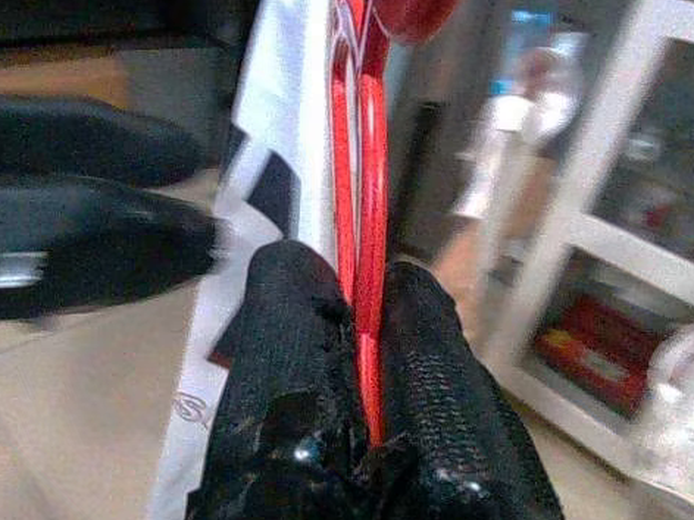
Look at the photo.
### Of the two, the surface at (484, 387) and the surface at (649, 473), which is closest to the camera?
the surface at (484, 387)

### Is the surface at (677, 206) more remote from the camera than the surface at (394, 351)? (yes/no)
yes

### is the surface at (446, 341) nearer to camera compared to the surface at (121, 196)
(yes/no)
yes

